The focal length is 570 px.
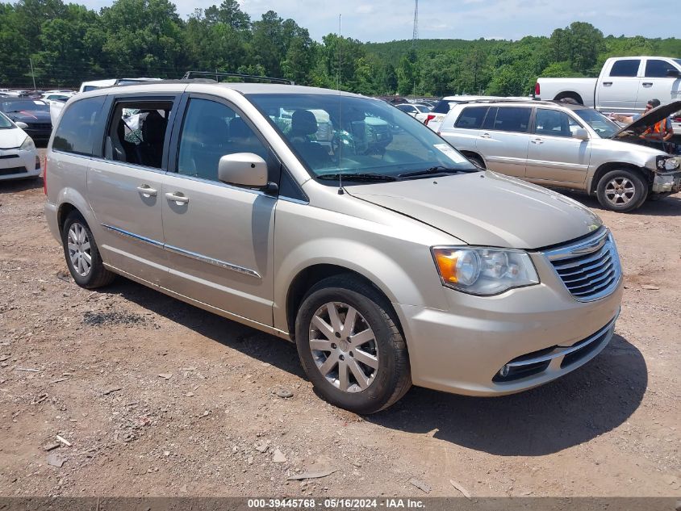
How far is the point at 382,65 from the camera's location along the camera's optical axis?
16.0 meters

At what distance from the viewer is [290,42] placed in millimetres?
11288

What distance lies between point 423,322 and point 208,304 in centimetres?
178

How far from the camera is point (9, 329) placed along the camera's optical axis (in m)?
4.49

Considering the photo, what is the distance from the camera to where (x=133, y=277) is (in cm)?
469

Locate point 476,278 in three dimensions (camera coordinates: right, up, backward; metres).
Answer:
(0.67, -0.12, -2.82)

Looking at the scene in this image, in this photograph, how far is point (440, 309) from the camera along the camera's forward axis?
2.84 m

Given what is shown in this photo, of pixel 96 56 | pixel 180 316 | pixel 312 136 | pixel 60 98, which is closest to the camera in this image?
pixel 312 136

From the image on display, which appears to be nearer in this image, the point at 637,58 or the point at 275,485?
the point at 275,485

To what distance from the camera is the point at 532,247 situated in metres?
2.92

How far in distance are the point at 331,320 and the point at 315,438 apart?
651 mm

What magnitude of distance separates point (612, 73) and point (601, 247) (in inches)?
581

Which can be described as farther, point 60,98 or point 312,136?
point 60,98

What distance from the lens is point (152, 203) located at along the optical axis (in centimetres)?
420

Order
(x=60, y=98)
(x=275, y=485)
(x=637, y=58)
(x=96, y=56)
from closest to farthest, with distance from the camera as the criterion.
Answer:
(x=275, y=485) < (x=637, y=58) < (x=60, y=98) < (x=96, y=56)

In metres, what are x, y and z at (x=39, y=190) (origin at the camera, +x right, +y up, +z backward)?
(-5.54, 1.19, -10.47)

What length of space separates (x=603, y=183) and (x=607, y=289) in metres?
6.81

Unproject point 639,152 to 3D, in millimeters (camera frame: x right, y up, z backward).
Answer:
(4700, 1611, -8972)

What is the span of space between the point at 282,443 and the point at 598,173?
815 centimetres

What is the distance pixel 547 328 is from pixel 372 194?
1.19 metres

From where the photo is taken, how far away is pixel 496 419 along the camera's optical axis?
3311mm

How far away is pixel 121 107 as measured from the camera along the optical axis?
4.76 meters
